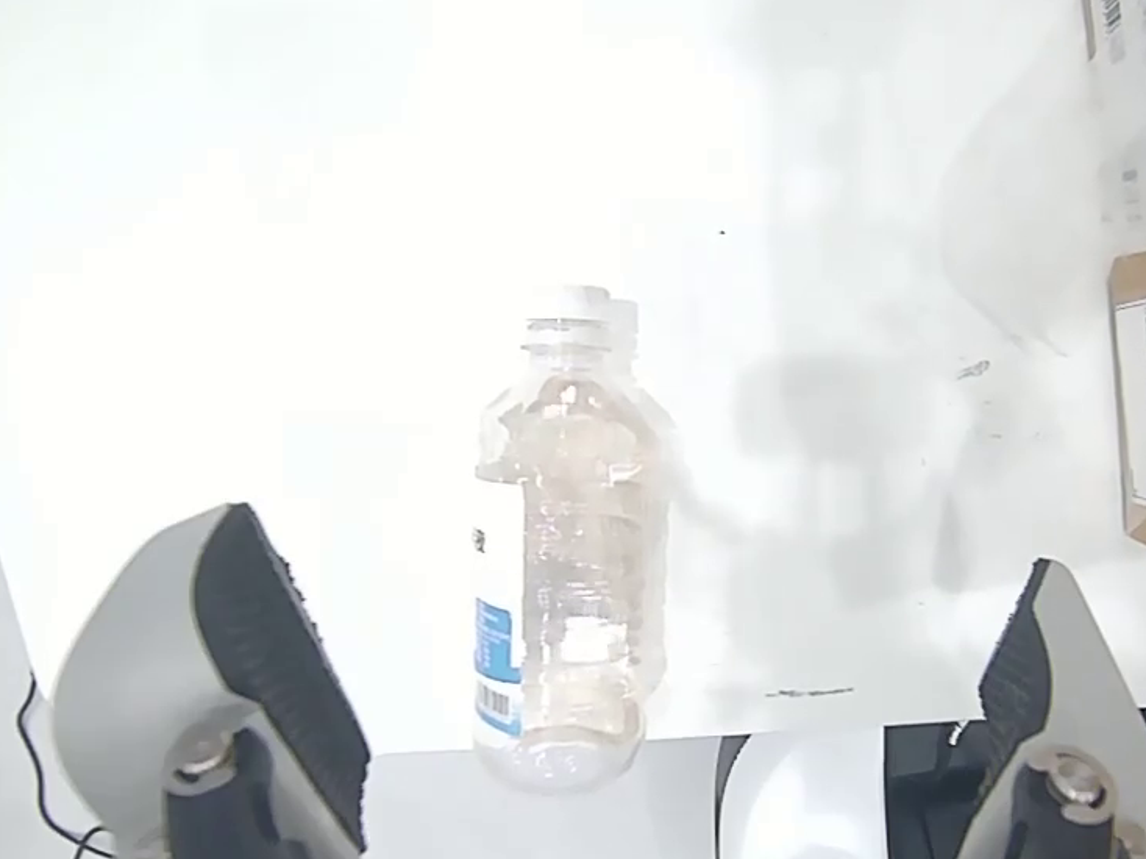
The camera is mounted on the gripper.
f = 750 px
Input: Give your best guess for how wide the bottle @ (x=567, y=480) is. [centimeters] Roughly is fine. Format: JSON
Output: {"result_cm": 7}
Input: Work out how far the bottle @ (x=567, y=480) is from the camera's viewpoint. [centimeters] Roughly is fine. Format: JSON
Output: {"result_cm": 26}
